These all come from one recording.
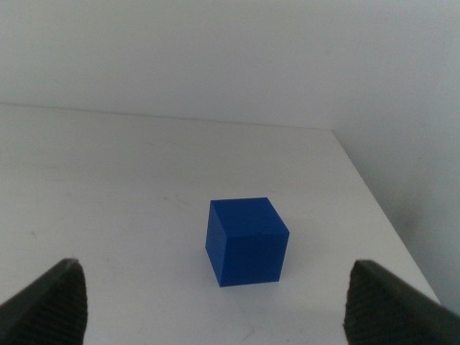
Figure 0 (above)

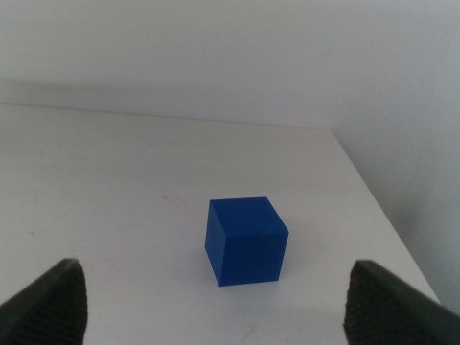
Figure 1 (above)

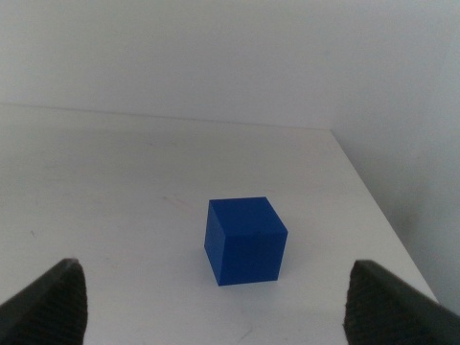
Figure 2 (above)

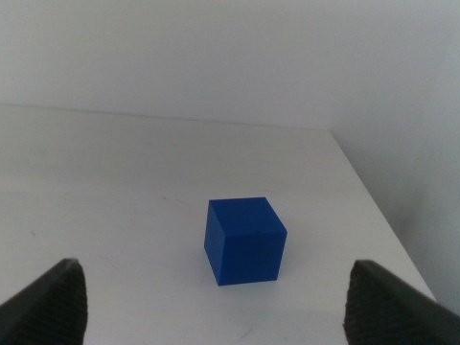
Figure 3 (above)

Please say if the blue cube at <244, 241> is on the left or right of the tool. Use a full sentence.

For alignment with the blue cube at <244, 241>, the direction of travel is right.

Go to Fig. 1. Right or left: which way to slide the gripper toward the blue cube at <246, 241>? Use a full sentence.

With the gripper as reference, the blue cube at <246, 241> sits to the right.

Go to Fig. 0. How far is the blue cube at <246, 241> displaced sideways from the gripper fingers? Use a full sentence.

To be in line with the blue cube at <246, 241>, the fingertips should slide 3.0 cm to the right.

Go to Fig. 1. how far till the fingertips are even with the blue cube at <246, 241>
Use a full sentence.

The axial distance from the jaws to the blue cube at <246, 241> is 18.7 cm.

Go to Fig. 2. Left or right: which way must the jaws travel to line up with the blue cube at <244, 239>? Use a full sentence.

To line up with the blue cube at <244, 239>, the gripper must shift right.

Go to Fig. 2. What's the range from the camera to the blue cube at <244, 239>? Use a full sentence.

The camera is separated from the blue cube at <244, 239> by 32.8 cm.

